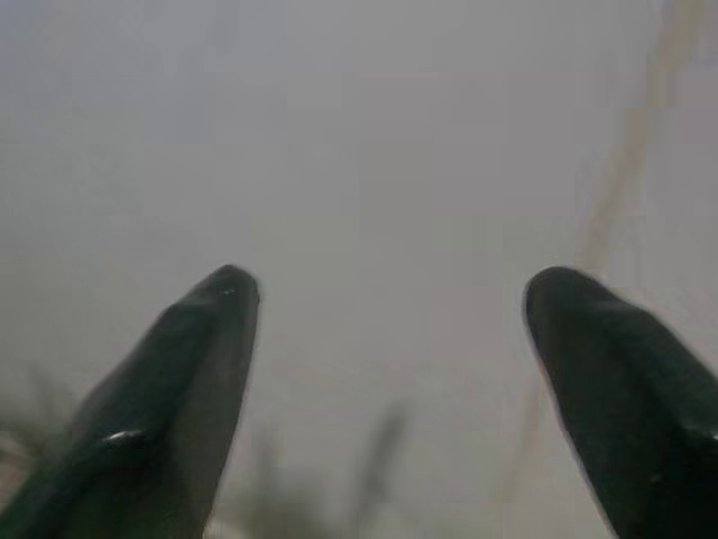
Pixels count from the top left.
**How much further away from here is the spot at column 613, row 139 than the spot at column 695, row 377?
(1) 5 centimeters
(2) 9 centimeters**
2

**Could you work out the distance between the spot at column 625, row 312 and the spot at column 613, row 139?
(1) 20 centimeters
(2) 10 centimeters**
2

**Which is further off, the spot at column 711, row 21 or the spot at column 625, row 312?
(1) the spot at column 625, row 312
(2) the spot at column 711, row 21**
2

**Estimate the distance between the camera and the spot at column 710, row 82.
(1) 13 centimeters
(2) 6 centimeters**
1

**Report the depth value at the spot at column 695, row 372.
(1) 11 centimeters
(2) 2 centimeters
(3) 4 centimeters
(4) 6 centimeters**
4

